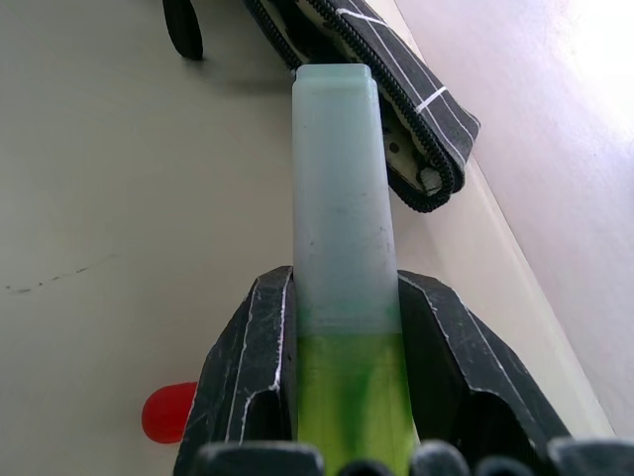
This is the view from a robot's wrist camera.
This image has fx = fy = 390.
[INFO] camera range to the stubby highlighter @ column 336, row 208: 9.0 centimeters.
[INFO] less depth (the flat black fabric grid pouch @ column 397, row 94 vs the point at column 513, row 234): The flat black fabric grid pouch @ column 397, row 94.
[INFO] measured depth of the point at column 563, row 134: 26.8 centimeters.
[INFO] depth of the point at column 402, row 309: 8.3 centimeters.
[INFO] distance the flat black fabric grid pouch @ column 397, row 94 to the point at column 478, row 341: 10.6 centimeters.
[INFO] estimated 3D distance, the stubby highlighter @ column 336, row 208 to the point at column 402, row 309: 2.7 centimeters.
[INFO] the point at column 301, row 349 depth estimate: 8.0 centimeters.
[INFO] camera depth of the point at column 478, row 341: 6.4 centimeters.
